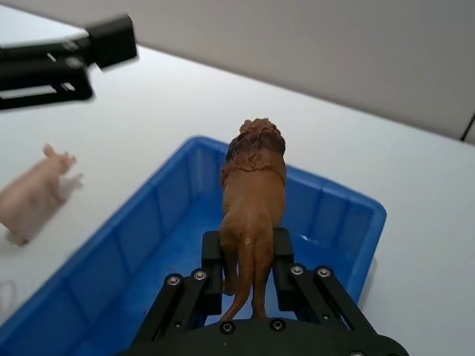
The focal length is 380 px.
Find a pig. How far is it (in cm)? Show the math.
Location: (32, 195)
Endpoints: (5, 226), (72, 155)
Apparent span = √((72 - 5)² + (226 - 155)²) = 98 px
Real span ≈ 8.7 cm
Distance from the camera = focal length · real span / apparent span = 380 · 8.7 / 98 = 33.7 cm
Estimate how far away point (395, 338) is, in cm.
28.6
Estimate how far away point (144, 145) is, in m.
0.452
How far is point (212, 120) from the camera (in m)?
0.491
